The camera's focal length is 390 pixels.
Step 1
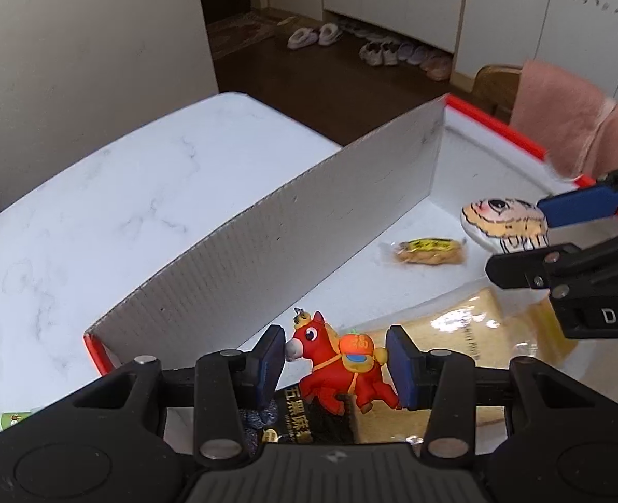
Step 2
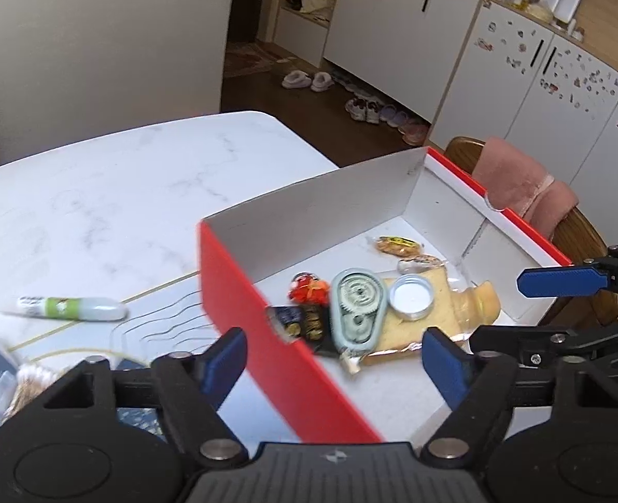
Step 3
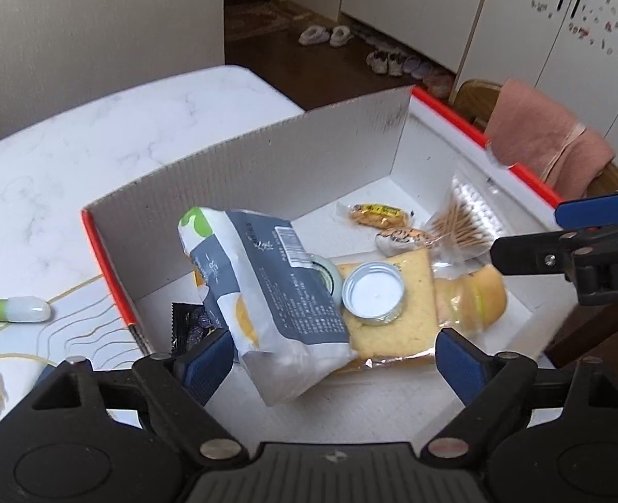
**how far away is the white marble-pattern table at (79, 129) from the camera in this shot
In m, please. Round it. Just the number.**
0.41

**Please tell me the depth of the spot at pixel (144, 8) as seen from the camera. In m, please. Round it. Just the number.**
0.93

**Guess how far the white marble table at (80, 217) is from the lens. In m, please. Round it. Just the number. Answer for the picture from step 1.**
0.36

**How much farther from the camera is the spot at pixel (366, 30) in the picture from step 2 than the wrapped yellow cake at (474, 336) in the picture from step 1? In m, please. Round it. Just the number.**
1.91

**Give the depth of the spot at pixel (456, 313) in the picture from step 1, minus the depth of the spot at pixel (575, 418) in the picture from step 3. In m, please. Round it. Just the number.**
0.16

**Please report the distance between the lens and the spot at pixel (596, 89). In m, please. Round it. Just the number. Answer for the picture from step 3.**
1.20

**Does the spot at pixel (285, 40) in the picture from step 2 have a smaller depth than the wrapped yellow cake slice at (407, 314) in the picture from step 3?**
No

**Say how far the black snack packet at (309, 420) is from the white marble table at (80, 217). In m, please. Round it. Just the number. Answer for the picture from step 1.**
0.32

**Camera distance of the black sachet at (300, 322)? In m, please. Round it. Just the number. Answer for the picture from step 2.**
0.32

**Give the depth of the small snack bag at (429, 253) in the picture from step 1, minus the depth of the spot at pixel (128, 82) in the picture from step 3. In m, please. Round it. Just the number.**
-0.79

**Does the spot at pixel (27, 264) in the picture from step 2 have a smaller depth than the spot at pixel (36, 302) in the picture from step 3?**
No

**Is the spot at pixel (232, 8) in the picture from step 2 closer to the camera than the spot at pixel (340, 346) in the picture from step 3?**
No

